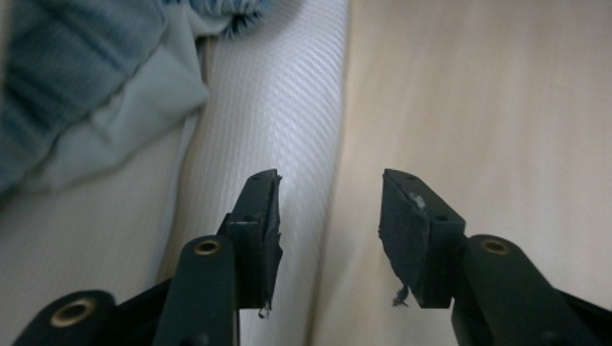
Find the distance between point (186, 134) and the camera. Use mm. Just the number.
145
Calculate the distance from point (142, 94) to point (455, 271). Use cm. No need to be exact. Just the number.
15
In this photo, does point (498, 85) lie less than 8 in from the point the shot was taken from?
yes
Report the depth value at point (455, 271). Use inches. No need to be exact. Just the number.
3
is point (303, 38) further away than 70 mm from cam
yes
